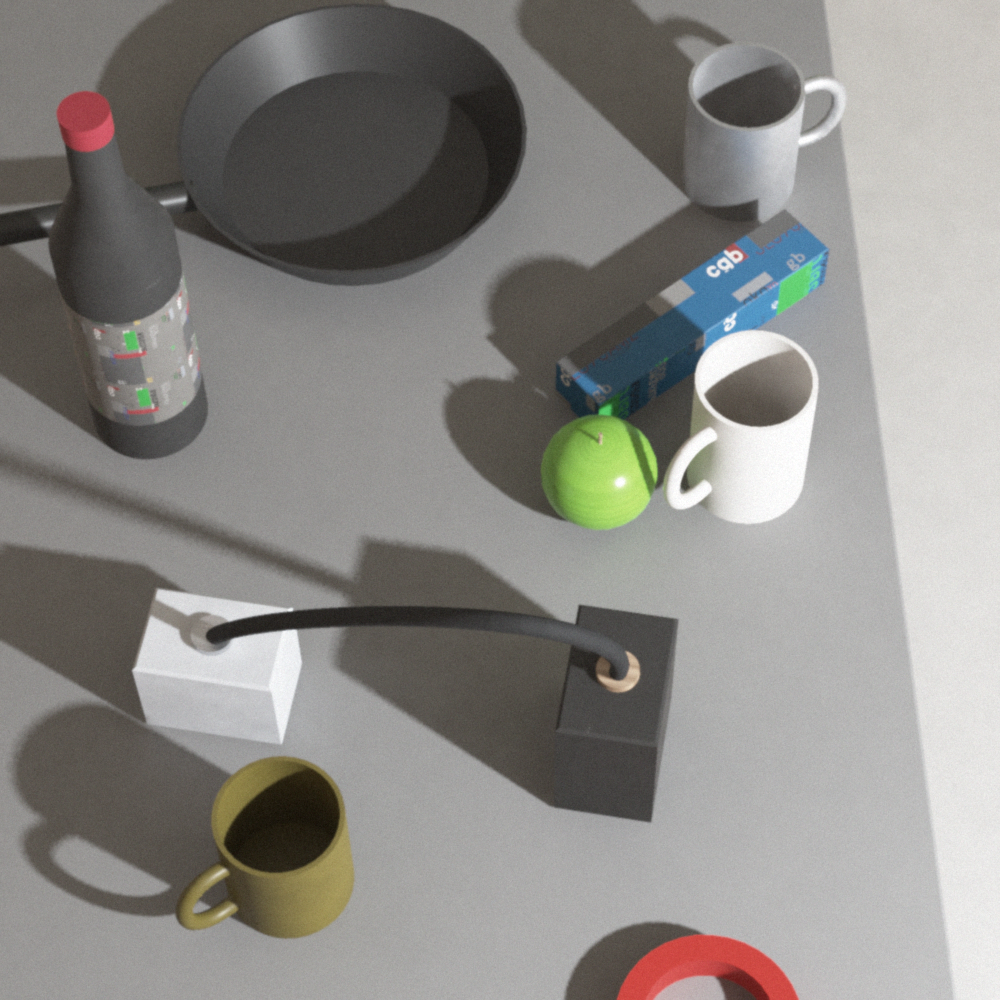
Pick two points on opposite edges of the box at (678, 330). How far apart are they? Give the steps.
Actual size ≈ 20.5 cm
Endpoints: (568, 406), (815, 237)
Apparent size = √((815 − 568)² + (406 − 237)²) = 299 px
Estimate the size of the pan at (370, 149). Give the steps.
Actual size ≈ 23.2 cm
Endpoints: (206, 68), (493, 211)
Apparent size = √((493 − 206)² + (211 − 68)²) = 321 px
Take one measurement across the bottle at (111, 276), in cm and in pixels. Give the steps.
Actual size ≈ 7.4 cm
Endpoints: (58, 287), (180, 262)
Apparent size = √((180 − 58)² + (287 − 262)²) = 125 px
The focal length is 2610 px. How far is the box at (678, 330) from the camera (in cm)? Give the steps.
Distance = focal length × actual size / apparent size = 2610 × 20.5 / 299 = 178.9 cm
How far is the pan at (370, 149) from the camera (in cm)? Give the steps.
Distance = focal length × actual size / apparent size = 2610 × 23.2 / 321 = 188.6 cm
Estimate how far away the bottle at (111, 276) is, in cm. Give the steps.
Distance = focal length × actual size / apparent size = 2610 × 7.4 / 125 = 154.5 cm
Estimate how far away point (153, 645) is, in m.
1.546
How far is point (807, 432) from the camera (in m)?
1.616
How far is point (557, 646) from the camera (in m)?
1.625
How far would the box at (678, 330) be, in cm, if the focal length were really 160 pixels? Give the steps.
Distance = focal length × actual size / apparent size = 160 × 20.5 / 299 = 11.0 cm
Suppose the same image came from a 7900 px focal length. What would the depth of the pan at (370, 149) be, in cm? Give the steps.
Distance = focal length × actual size / apparent size = 7900 × 23.2 / 321 = 571.0 cm
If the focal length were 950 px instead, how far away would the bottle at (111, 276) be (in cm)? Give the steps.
Distance = focal length × actual size / apparent size = 950 × 7.4 / 125 = 56.2 cm
